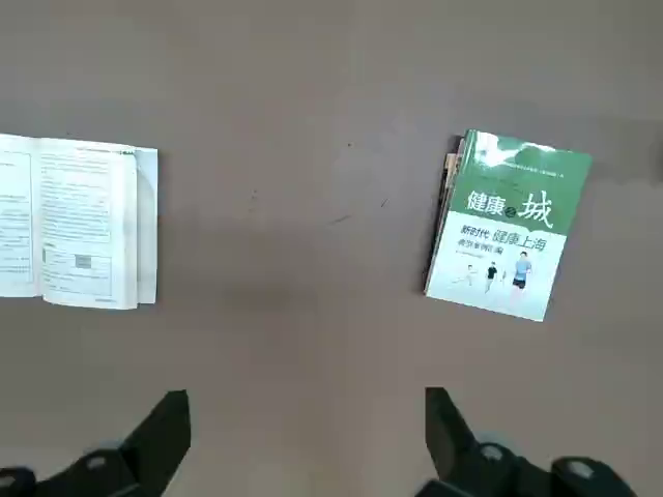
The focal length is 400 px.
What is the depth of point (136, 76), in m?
0.578
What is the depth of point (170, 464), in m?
0.121
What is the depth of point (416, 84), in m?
0.568
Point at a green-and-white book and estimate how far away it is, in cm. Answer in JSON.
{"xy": [507, 225], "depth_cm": 55.3}
